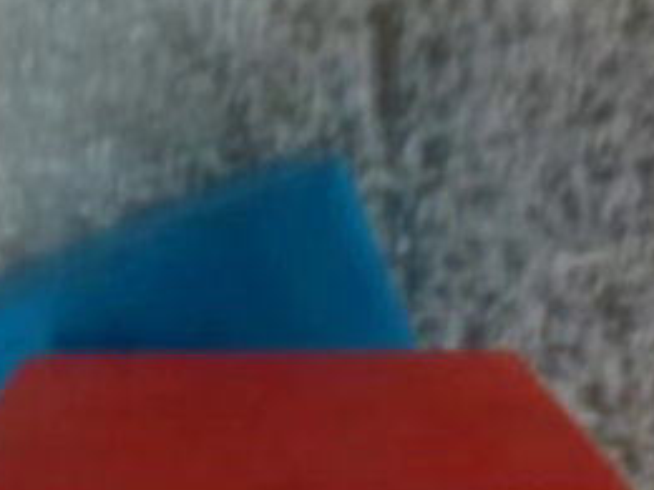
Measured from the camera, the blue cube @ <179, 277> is 5.1 in away.
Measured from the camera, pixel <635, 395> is 6.9 in away.
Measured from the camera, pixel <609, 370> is 6.9 in away.
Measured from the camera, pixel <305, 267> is 5.2 in away.
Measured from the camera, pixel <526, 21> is 6.7 in away.
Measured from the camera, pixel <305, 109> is 6.6 in away.
